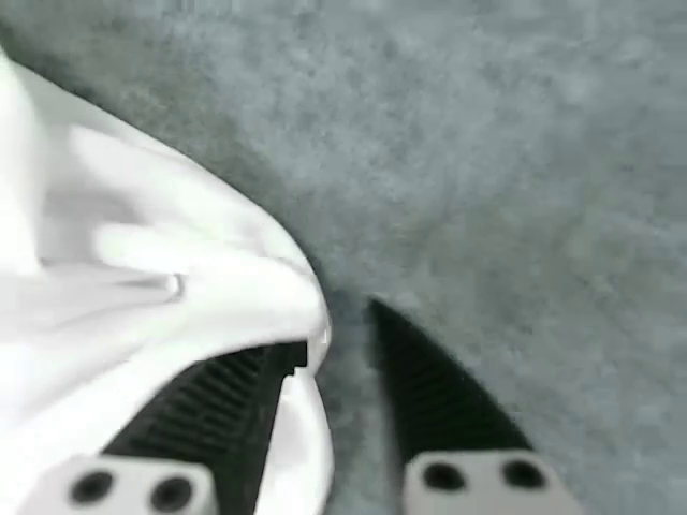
<question>Estimate the camera's range to the surface at x=352, y=262. Report lengths in m.</question>
<answer>~0.144 m</answer>
<question>How far off is the surface at x=568, y=380 from whoever took this picture in m?</question>
<answer>~0.159 m</answer>
<question>I need the actual distance from the surface at x=152, y=93 to the surface at x=568, y=380, not the on-screen one. Report lengths in m.</question>
<answer>~0.151 m</answer>
<question>What's the 3D distance the surface at x=588, y=422 to the surface at x=587, y=68 in m?</question>
<answer>~0.115 m</answer>
<question>How much further away from here is the surface at x=627, y=354 than the surface at x=587, y=68 in m?</question>
<answer>~0.034 m</answer>
<question>Compute the norm of the vector from the surface at x=653, y=285 to the surface at x=627, y=354. Report lengths in m.</question>
<answer>~0.025 m</answer>
